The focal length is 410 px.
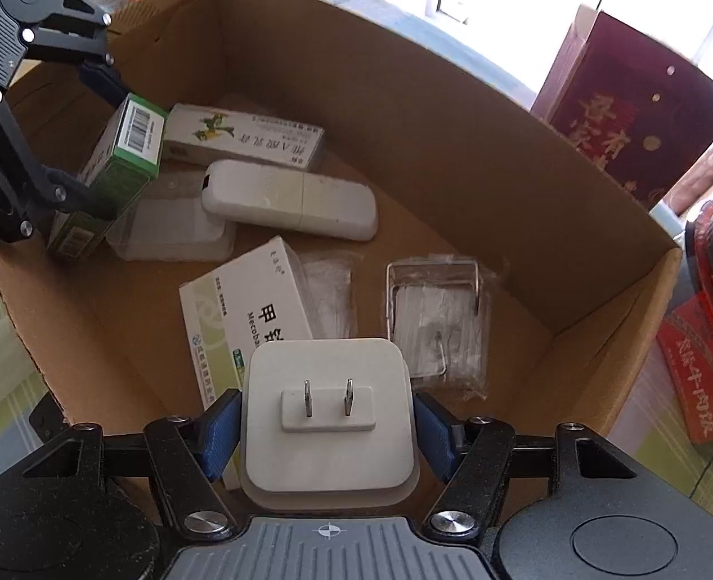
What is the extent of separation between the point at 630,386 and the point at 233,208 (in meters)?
0.213

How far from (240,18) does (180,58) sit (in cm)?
5.3

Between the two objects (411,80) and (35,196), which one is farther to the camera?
(411,80)

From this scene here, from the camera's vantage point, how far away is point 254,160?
0.868 feet

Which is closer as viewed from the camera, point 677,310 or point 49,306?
point 49,306

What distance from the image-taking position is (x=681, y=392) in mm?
231

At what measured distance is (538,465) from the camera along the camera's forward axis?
8.3cm

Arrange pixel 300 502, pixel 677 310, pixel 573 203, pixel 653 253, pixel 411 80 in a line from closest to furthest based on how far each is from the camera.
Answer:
1. pixel 300 502
2. pixel 653 253
3. pixel 573 203
4. pixel 411 80
5. pixel 677 310

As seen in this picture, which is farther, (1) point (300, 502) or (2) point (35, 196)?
(2) point (35, 196)

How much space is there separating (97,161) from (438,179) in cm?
19.4

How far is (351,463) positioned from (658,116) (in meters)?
0.239

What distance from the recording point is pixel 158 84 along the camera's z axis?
25.4 centimetres

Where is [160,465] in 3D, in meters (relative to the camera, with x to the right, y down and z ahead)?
(-0.037, 0.034, 0.069)

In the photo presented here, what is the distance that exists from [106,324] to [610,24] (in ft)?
1.124

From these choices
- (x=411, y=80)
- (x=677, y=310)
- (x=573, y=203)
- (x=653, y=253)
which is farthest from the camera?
(x=677, y=310)

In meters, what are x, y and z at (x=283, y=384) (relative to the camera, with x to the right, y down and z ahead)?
(-0.021, 0.027, 0.118)

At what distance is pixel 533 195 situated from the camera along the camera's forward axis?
191 millimetres

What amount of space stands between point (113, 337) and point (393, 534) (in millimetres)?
238

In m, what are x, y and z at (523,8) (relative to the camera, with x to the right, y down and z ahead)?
(0.620, -1.011, 1.181)

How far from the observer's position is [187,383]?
227 millimetres

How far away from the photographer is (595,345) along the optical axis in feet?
0.544

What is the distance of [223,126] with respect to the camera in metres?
0.272

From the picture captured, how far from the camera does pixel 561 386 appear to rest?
0.558 feet
